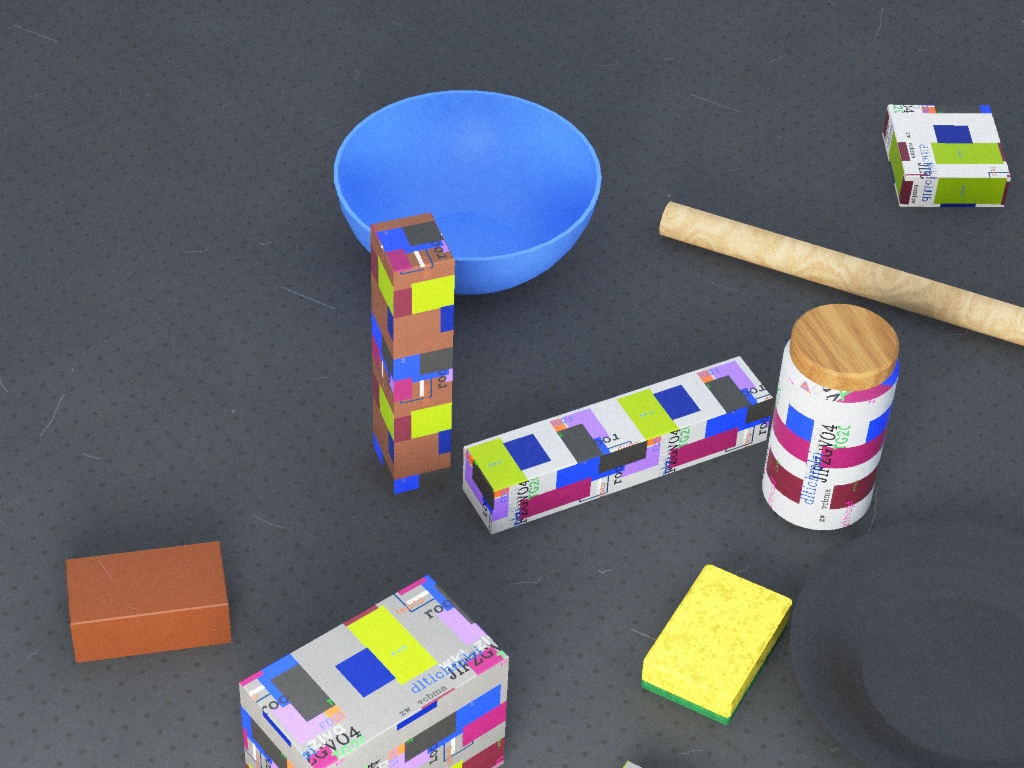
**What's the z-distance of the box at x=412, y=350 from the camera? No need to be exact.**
approx. 1.3 m

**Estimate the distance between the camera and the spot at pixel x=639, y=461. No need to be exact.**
approx. 1.4 m

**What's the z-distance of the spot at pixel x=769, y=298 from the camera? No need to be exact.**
approx. 1.6 m

